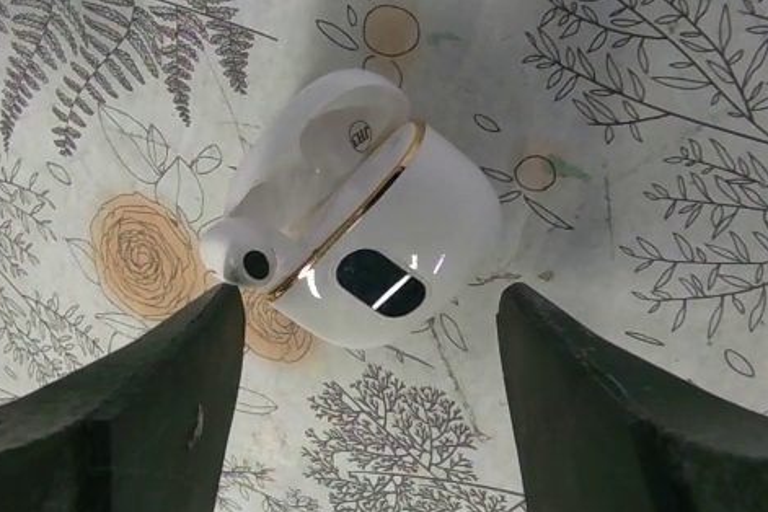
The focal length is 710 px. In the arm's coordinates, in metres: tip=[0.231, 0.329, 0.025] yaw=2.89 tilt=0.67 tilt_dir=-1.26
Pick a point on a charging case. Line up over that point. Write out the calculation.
Charging case: at (354, 230)
Where the gripper would land: (369, 300)
Gap right in the image ≈ 0.002 m
Gap up in the image ≈ 0.019 m
Image right, in the arm's axes = (cos(yaw), sin(yaw)) = (cos(2.89), sin(2.89)) = (-0.969, 0.249)
Image up, in the arm's axes = (-sin(yaw), cos(yaw)) = (-0.249, -0.969)
Move = gap right * image right + gap up * image up = 0.002 * (-0.969, 0.249) + 0.019 * (-0.249, -0.969) = (-0.007, -0.018) m
New position = tip + move = (0.231, 0.329) + (-0.007, -0.018) = (0.224, 0.311) m
Distance to move = sqrt((-0.007)^2 + (-0.018)^2) = 0.019 m
Lined up already (within 0.02 m)? 0.019 < 0.02, so yes
